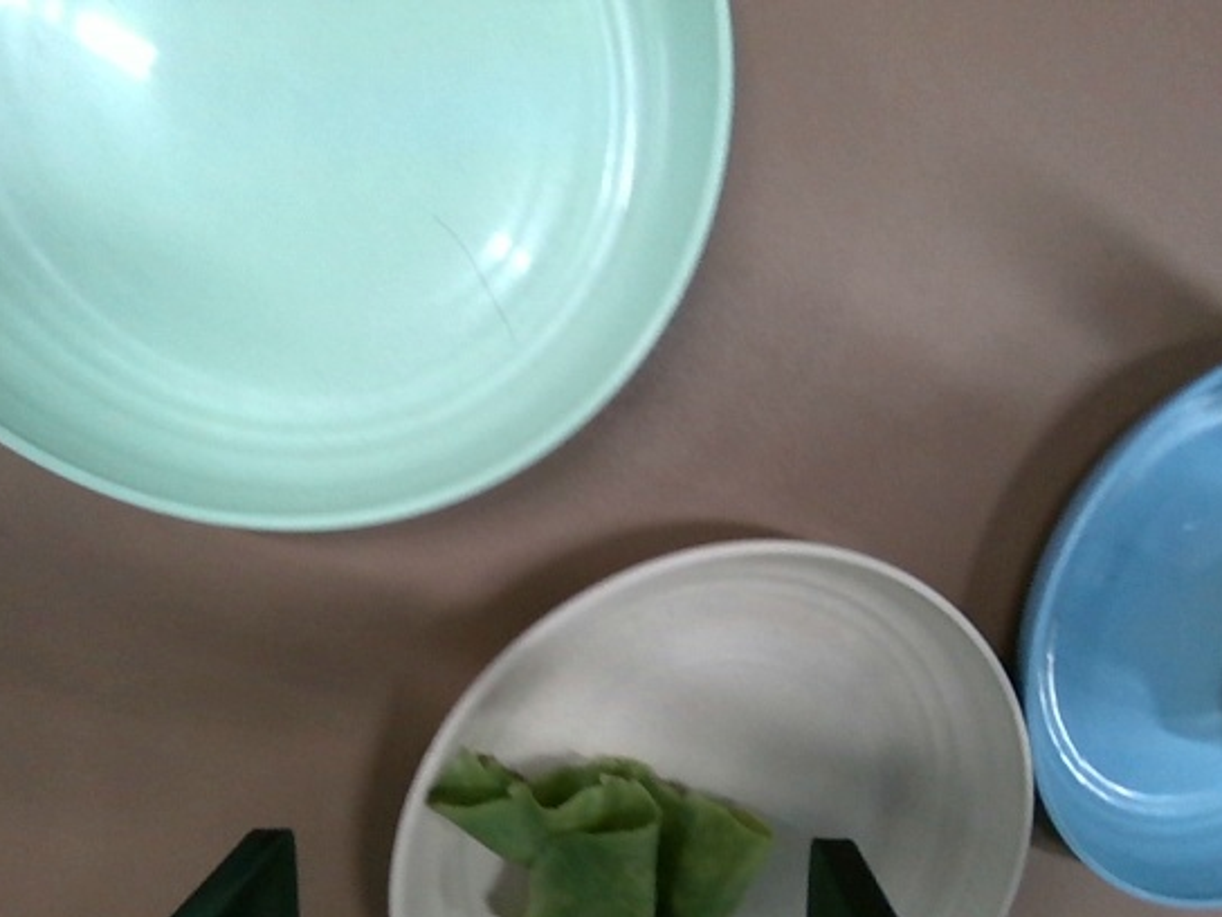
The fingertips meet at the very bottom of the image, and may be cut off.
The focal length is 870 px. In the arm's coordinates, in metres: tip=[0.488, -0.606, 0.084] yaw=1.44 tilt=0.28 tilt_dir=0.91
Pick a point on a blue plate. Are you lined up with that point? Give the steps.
Blue plate: pixel (1193, 527)
Spot straight below the gripper: (504, 721)
Error right in the picture ≈ 0.230 m
Error up in the picture ≈ 0.036 m
Picture right, in the arm's axes = (cos(yaw), sin(yaw)) = (cos(1.44), sin(1.44)) = (0.130, 0.991)
Picture up, in the arm's axes = (-sin(yaw), cos(yaw)) = (-0.991, 0.130)
Move = error right * picture right + error up * picture up = 0.230 * (0.130, 0.991) + 0.036 * (-0.991, 0.130) = (-0.006, 0.233) m
Goal = tip + move = (0.488, -0.606) + (-0.006, 0.233) = (0.482, -0.373) m
Distance to move = sqrt((-0.006)^2 + 0.233^2) = 0.233 m
Lined up (within 0.02 m)? 0.233 >= 0.02, so no
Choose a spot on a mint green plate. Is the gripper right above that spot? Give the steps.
Mint green plate: pixel (259, 264)
Spot straight below the gripper: (504, 721)
Error right in the picture ≈ -0.051 m
Error up in the picture ≈ 0.118 m
Picture right, in the arm's axes = (cos(yaw), sin(yaw)) = (cos(1.44), sin(1.44)) = (0.130, 0.991)
Picture up, in the arm's axes = (-sin(yaw), cos(yaw)) = (-0.991, 0.130)
Move = error right * picture right + error up * picture up = -0.051 * (0.130, 0.991) + 0.118 * (-0.991, 0.130) = (-0.124, -0.035) m
Goal = tip + move = (0.488, -0.606) + (-0.124, -0.035) = (0.364, -0.641) m
Distance to move = sqrt((-0.124)^2 + (-0.035)^2) = 0.129 m
Lined up (within 0.02 m)? 0.129 >= 0.02, so no
